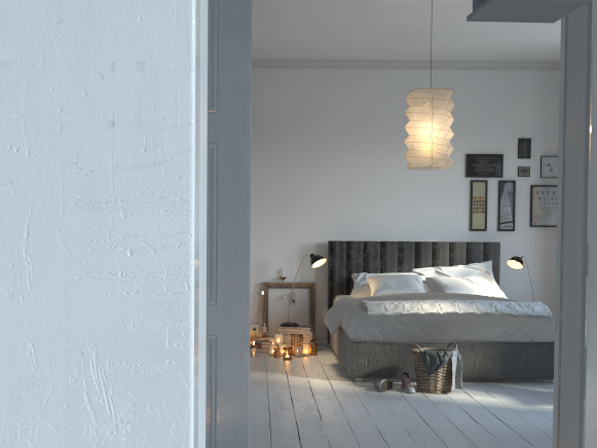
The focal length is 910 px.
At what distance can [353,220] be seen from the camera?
912cm

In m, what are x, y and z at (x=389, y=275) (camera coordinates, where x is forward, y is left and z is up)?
(8.41, -0.84, -0.48)

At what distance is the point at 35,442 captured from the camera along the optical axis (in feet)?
1.26

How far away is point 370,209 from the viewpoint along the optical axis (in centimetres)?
912

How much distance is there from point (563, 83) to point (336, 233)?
538 cm

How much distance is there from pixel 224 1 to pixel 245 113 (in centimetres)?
42

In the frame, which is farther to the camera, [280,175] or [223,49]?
[280,175]

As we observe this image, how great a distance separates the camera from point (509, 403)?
618 centimetres

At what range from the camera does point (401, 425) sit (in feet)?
17.8

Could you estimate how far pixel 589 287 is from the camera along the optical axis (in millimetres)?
3466

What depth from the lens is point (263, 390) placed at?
21.3ft

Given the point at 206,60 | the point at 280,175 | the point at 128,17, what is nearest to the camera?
the point at 128,17

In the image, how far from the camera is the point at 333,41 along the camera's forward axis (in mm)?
8142

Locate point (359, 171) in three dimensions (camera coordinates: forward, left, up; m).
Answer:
(9.11, -0.60, 0.52)

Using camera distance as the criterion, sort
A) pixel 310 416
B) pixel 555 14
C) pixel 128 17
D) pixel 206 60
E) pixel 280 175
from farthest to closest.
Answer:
pixel 280 175 → pixel 310 416 → pixel 555 14 → pixel 206 60 → pixel 128 17

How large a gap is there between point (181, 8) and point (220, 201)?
9.90 ft

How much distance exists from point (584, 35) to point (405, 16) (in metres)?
3.75

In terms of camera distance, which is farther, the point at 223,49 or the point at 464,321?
the point at 464,321

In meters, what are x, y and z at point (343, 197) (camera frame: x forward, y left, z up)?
(9.11, -0.45, 0.26)

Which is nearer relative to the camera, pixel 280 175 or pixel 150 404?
pixel 150 404

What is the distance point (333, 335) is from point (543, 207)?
2.52 meters

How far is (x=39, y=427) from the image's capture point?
0.38 meters

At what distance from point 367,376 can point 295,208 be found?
2604 millimetres
